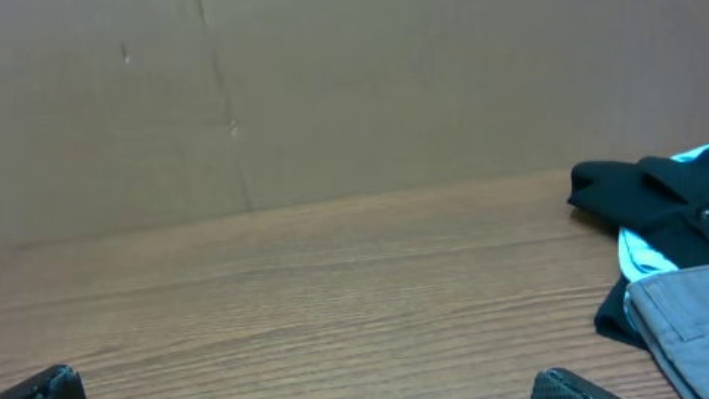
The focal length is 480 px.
The camera sees the spot at pixel x=204, y=382 at a depth of 354mm.
From the spot at pixel x=445, y=114 to the spot at pixel x=313, y=33 it is 184mm.
In this image, the depth of the spot at pixel x=62, y=210 is roughly 611mm.
Between the spot at pixel x=8, y=343 and the spot at pixel x=445, y=114, the one closer to the camera is the spot at pixel x=8, y=343.
Between the spot at pixel x=89, y=148 and the spot at pixel x=269, y=291, the one more in the foreground is the spot at pixel x=269, y=291.
The spot at pixel x=313, y=33 appears at a camera distance of 546mm.
